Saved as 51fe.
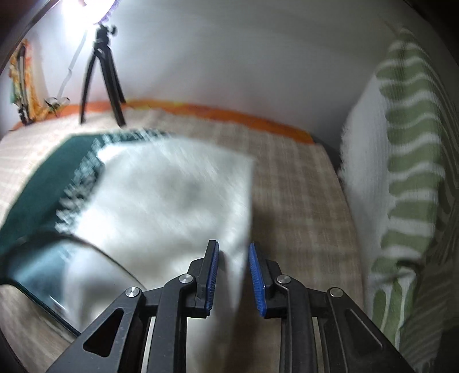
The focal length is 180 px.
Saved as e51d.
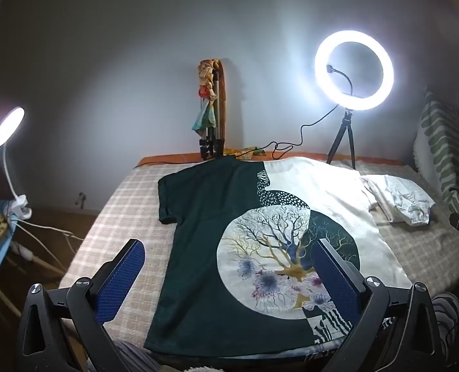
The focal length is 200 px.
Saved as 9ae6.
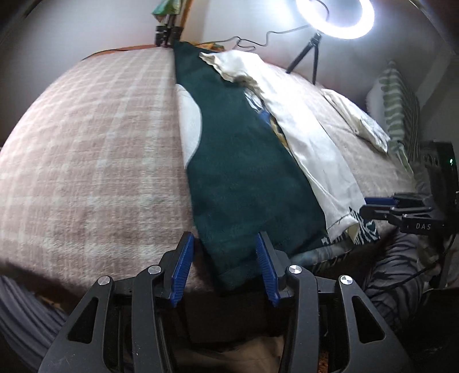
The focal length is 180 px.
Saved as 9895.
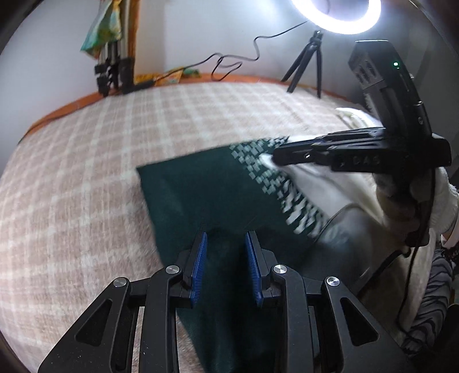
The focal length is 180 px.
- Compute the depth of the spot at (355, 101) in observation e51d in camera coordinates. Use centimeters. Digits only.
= 48.5
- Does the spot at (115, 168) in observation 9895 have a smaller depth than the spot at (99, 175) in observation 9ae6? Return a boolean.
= False
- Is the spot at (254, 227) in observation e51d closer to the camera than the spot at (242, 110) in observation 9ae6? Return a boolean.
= False
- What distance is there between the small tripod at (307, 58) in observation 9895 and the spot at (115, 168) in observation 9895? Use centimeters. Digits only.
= 45.9
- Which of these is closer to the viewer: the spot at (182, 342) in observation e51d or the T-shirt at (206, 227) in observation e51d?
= spot at (182, 342) in observation e51d
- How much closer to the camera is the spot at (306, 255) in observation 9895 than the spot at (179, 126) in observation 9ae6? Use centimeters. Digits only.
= 6.2
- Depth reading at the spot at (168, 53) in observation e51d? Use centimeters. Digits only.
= 50.2
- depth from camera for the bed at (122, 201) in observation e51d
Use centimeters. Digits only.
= 48.7
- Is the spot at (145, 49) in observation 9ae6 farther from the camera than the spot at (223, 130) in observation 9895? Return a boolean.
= True
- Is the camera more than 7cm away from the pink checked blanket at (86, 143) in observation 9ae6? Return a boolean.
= True
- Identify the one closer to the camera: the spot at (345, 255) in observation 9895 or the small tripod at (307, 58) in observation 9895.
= spot at (345, 255) in observation 9895
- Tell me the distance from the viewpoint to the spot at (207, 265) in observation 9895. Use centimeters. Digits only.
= 11.5
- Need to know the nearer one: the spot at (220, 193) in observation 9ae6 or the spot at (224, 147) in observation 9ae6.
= spot at (220, 193) in observation 9ae6
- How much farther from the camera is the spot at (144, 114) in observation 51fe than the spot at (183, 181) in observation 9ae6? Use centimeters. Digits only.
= 10.7
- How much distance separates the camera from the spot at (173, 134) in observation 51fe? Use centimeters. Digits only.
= 23.5
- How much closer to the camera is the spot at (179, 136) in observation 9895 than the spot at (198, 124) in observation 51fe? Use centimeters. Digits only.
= 6.6
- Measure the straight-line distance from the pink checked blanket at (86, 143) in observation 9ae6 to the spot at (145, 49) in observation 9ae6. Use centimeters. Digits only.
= 41.8
